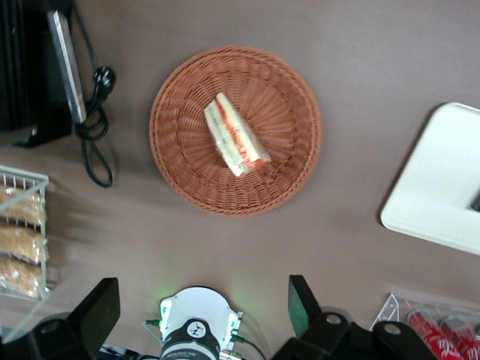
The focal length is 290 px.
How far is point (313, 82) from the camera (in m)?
0.51
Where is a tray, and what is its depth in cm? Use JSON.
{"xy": [435, 195], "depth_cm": 58.0}
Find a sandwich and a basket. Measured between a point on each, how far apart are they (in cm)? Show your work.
Sandwich: at (235, 135), depth ≈ 45.5 cm
Basket: at (188, 175), depth ≈ 55.4 cm
Difference in the image plane ≈ 10.9 cm
Depth difference = 55.4 - 45.5 = 9.9 cm
Distance = sqrt(difference in the image plane^2 + depth difference^2) = sqrt(10.9^2 + 9.9^2) = 14.7 cm
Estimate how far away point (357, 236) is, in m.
0.62
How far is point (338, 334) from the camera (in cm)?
9.8
